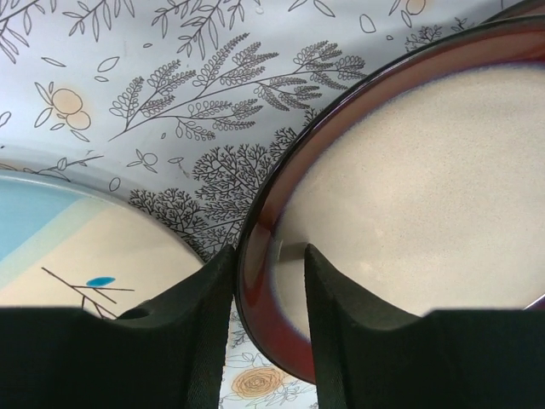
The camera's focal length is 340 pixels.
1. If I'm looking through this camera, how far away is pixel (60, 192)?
13.5 cm.
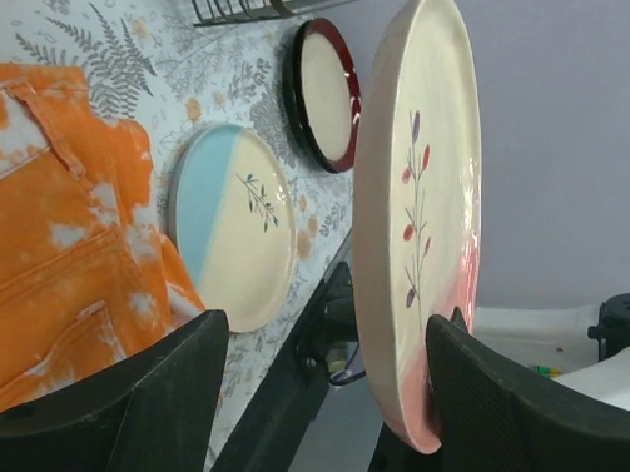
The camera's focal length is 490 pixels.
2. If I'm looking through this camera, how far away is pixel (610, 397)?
37.3 cm.
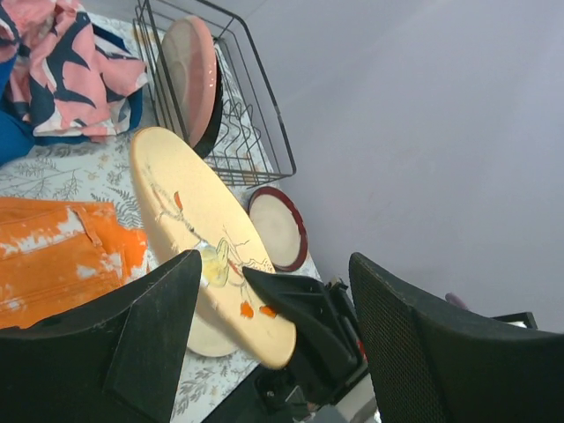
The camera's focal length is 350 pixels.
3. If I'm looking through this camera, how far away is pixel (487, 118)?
65.2 cm.
